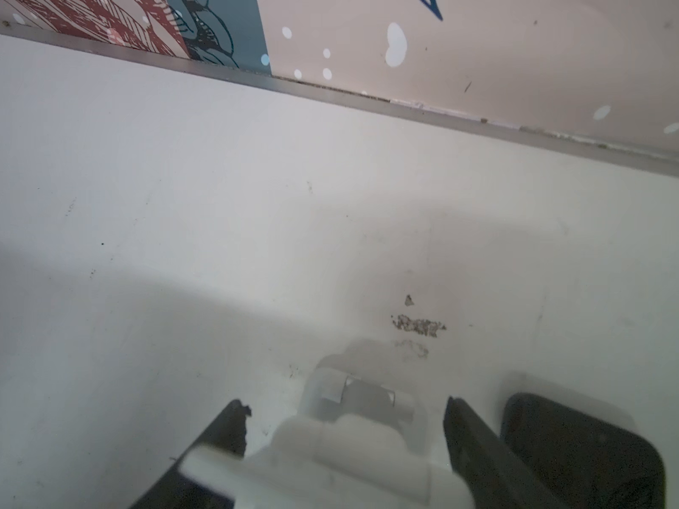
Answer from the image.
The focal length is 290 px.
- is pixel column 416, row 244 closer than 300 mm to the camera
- Yep
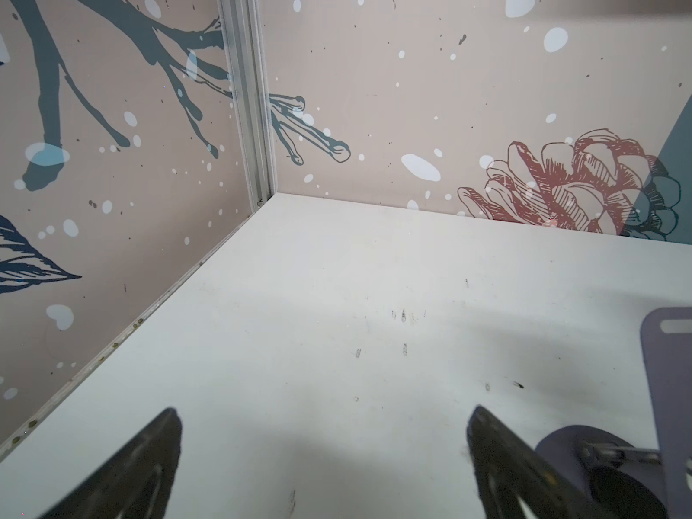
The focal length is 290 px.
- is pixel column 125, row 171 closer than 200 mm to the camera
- Nope
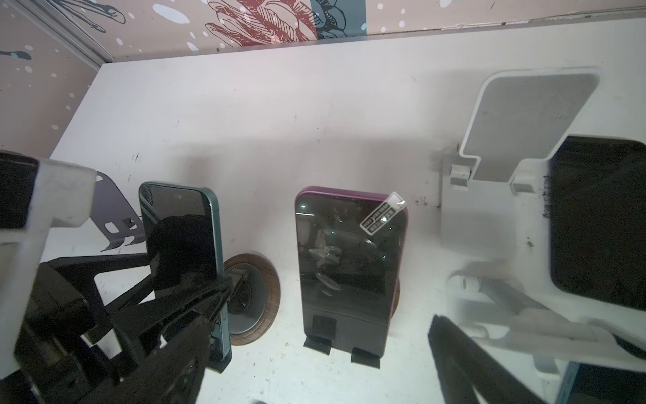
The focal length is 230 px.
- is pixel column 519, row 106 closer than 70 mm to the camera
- Nope
